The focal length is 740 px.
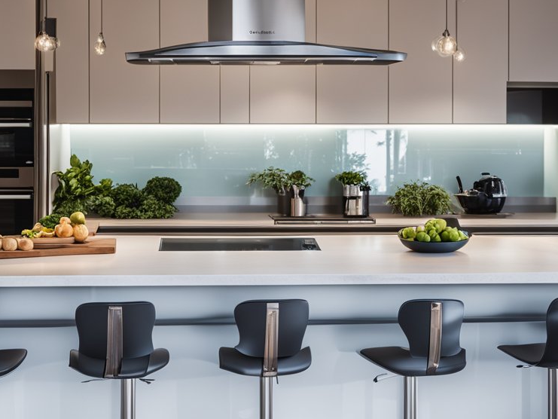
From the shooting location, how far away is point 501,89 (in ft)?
18.3

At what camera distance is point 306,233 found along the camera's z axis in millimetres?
5106

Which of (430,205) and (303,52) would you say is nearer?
(303,52)

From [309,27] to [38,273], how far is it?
3.22 m

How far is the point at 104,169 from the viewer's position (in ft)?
19.1

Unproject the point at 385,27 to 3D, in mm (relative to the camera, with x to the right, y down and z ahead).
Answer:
(787, -1343, 5487)

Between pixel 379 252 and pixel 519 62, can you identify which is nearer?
pixel 379 252

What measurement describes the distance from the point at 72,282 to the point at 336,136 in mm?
3459

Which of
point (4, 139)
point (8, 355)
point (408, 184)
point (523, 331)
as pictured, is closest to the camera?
point (8, 355)

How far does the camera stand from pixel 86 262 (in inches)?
127

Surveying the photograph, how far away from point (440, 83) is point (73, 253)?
127 inches

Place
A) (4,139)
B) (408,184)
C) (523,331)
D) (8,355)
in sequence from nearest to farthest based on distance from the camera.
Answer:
(8,355), (523,331), (4,139), (408,184)

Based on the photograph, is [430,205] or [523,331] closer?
[523,331]

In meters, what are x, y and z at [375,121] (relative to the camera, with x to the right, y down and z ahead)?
(0.71, -0.65, 5.53)

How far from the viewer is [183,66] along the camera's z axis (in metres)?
5.39

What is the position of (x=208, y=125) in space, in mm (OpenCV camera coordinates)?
(-554, -658, 5768)

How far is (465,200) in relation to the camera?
5.68 metres

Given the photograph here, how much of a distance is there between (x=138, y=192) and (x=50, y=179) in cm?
65

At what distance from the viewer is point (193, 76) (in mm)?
5404

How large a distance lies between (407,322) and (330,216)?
106 inches

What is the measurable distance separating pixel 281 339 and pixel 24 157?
9.83 ft

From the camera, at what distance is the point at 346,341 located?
3372mm

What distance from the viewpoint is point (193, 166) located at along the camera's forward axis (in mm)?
5887
